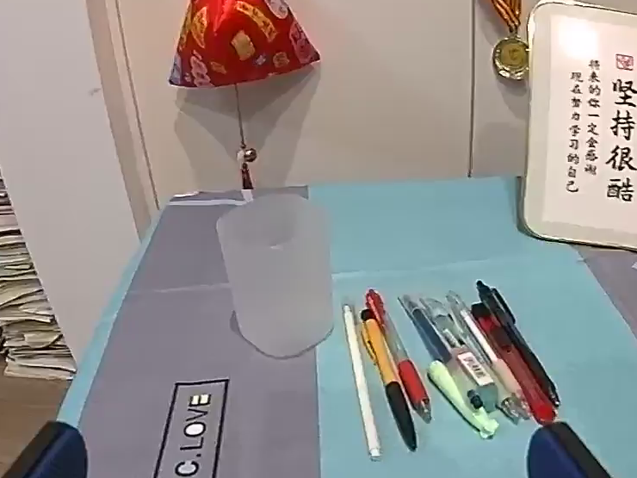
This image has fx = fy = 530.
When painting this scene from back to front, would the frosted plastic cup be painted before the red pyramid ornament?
no
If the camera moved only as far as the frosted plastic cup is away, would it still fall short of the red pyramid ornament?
yes
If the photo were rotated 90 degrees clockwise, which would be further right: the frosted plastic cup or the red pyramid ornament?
the red pyramid ornament
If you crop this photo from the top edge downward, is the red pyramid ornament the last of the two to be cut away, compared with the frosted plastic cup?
no
